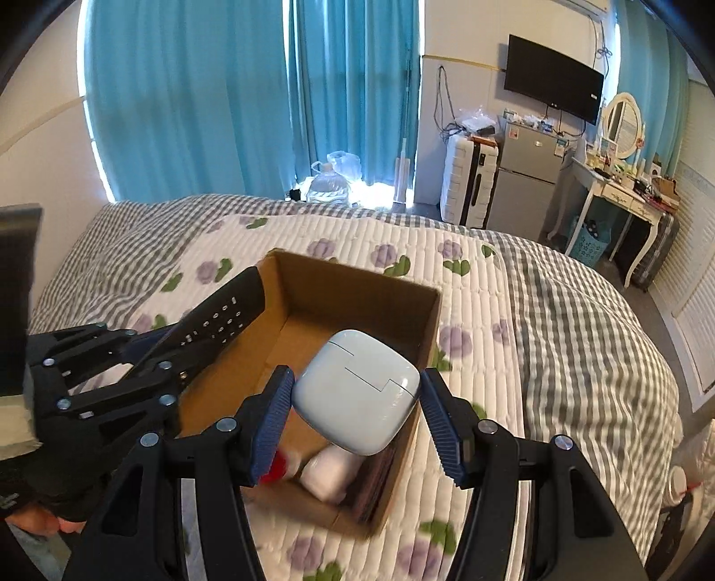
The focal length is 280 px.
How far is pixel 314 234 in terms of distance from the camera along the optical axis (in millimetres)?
486

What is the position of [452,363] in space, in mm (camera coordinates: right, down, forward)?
(119, 56, 328)

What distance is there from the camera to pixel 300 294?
31.9cm

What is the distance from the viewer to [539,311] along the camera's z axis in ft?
1.190

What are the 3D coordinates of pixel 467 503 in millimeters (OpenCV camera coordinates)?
(113, 189, 223)

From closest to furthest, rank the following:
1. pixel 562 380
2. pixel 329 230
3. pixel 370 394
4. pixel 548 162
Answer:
pixel 370 394
pixel 562 380
pixel 329 230
pixel 548 162

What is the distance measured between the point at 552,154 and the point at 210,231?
1909 millimetres

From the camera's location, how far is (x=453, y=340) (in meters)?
0.347

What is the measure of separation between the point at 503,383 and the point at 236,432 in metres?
0.322

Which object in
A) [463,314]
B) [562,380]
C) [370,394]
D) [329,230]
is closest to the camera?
[370,394]

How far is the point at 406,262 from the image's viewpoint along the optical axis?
0.429 m

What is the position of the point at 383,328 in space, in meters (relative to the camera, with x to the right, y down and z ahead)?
(0.031, 0.012, 0.314)

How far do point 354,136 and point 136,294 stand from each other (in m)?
1.876

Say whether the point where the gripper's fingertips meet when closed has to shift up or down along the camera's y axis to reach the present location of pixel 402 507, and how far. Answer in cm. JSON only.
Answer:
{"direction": "down", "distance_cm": 15.2}

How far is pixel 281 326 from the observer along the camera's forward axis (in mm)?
329

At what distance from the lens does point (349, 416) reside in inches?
4.18

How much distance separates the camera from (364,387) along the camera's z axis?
11.1 cm

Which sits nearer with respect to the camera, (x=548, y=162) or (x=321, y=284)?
(x=321, y=284)

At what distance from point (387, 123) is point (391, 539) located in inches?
83.21

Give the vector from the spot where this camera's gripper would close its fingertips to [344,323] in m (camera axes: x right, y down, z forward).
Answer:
(-0.014, -0.029, 0.201)

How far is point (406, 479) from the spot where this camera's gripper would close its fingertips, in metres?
0.187

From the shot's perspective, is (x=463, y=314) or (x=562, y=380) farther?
(x=463, y=314)

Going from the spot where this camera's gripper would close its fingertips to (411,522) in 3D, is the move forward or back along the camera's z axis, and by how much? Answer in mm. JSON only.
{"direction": "forward", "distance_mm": 88}

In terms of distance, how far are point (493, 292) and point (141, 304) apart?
0.542 meters

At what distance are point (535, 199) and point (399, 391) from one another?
78.57 inches

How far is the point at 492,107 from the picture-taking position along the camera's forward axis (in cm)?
135.5
